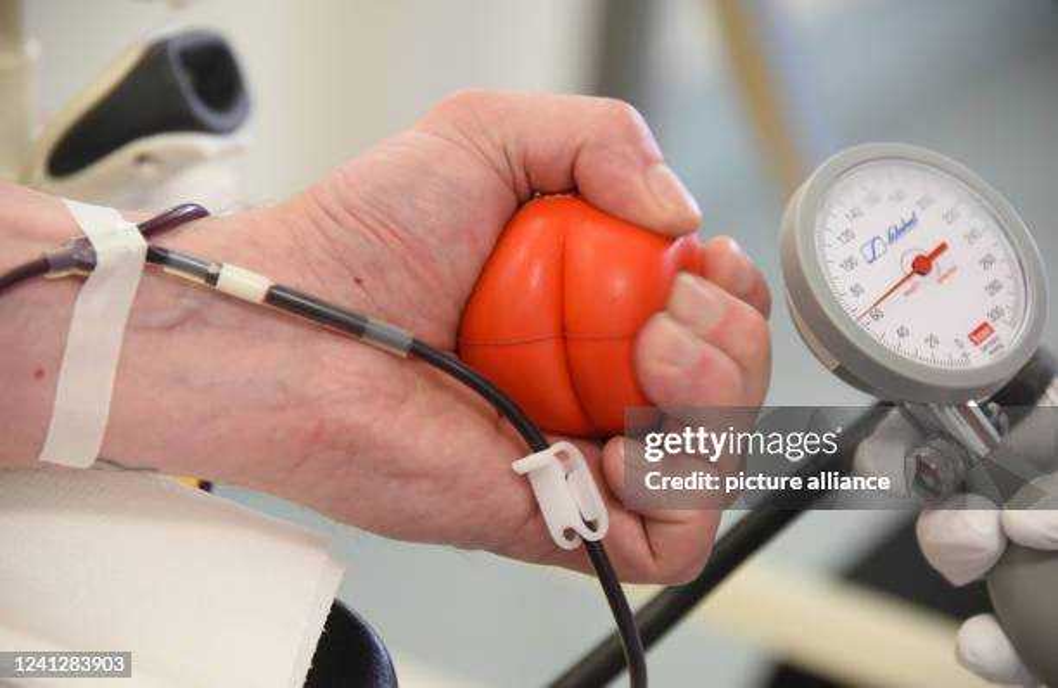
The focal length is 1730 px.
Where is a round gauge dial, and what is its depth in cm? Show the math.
Position in the image: (911, 275)
Endpoints: (808, 182), (1015, 369)
Apparent size = √((1015 - 808)² + (369 - 182)²) = 279 px
Real size ≈ 6.4 cm
Distance = focal length × real size / apparent size = 1730 × 6.4 / 279 = 39.7 cm
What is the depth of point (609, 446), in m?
0.423
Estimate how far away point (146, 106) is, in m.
0.574
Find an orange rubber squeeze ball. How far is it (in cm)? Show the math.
Position in the image: (571, 312)
Endpoints: (529, 415), (607, 215)
Apparent size = √((607 - 529)² + (415 - 215)²) = 215 px
Real size ≈ 5.1 cm
Distance = focal length × real size / apparent size = 1730 × 5.1 / 215 = 41.0 cm
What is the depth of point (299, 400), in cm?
43.2
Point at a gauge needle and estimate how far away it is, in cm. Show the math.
Position in the image: (917, 268)
Endpoints: (856, 318), (946, 242)
Apparent size = √((946 - 856)² + (318 - 242)²) = 118 px
Real size ≈ 2.7 cm
Distance = focal length × real size / apparent size = 1730 × 2.7 / 118 = 39.6 cm
